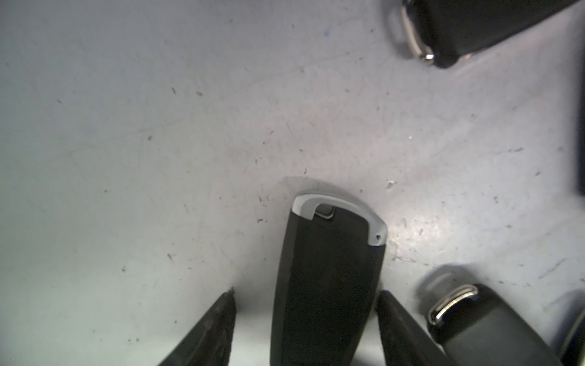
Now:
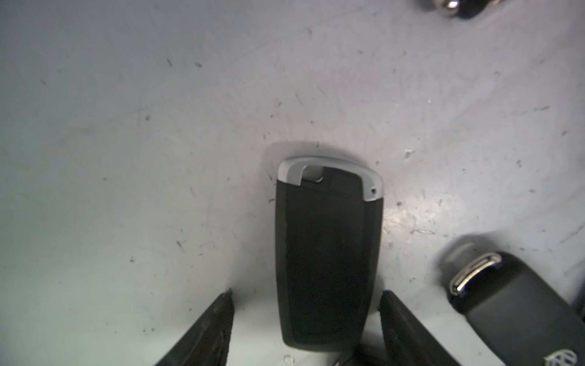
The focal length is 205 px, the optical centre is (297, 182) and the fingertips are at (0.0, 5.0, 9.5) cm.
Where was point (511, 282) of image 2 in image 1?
[487, 315]
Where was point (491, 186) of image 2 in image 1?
[470, 219]
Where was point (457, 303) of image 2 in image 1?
[435, 333]
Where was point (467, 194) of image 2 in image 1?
[446, 225]
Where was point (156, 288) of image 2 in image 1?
[144, 299]
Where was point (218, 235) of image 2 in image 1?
[207, 250]
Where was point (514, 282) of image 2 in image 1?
[490, 316]
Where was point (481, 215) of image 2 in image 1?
[460, 246]
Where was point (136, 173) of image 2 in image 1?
[134, 188]
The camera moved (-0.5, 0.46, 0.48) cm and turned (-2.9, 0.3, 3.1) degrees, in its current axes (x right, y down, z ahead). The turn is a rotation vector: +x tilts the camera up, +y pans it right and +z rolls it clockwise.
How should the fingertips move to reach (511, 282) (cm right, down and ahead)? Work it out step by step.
Same point in image 1: (487, 315)
Lens distortion: small
Corrected for the turn = (487, 315) rotated by (2.9, -0.3, -3.1) degrees = (486, 290)
Shift in x = 486 - 511 = -25 px
Pixels from centre = 486 - 297 = 189 px
Depth = (focal length * move right - pixels from centre * move ahead) / shift = (205 * (-0.5) - 189 * 0.48) / (-25) = (-102.5 - 90.72) / (-25) = -193.22 / (-25) = 7.7 cm
Right of the camera ≈ 8.1 cm
Down from the camera ≈ 3.5 cm
Offset = (right, down, depth) - fingertips = (8.1, 3.5, 7.7) - (0.0, 5.0, 9.5) = (8.1, -1.5, -1.8) cm
Between the fingers? no
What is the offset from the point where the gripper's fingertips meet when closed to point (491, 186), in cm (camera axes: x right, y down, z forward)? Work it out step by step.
Same point in image 1: (470, 219)
Lens distortion: small
Corrected for the turn = (470, 219) rotated by (2.9, -0.3, -3.1) degrees = (468, 199)
Shift in x = 468 - 491 = -23 px
Pixels from centre = 468 - 297 = 171 px
Depth = (focal length * move right - pixels from centre * move ahead) / shift = (205 * (-0.5) - 171 * 0.48) / (-23) = (-102.5 - 82.08) / (-23) = -184.58 / (-23) = 8.0 cm
Right of the camera = (x - centre x) * depth / focal length = (491 - 297) * 8.0 / 205 = 7.6 cm
Down from the camera = (y - centre y) * depth / focal length = (186 - 182) * 8.0 / 205 = 0.2 cm
Offset = (right, down, depth) - fingertips = (7.6, 0.2, 8.0) - (0.0, 5.0, 9.5) = (7.6, -4.8, -1.5) cm
Between the fingers? no
